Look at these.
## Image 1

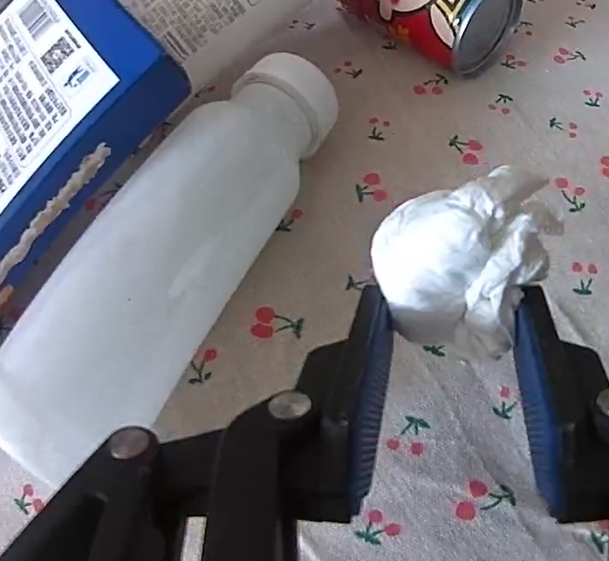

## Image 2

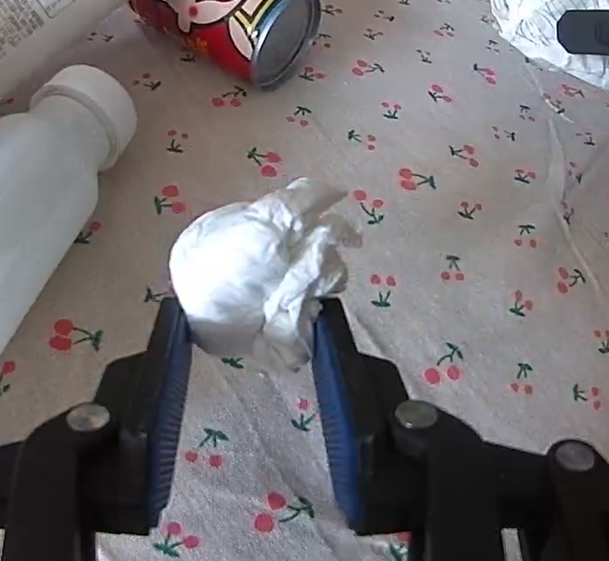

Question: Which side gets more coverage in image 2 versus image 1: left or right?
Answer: right

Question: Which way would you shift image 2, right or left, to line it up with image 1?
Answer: right

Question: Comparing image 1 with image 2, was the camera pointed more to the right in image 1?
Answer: no

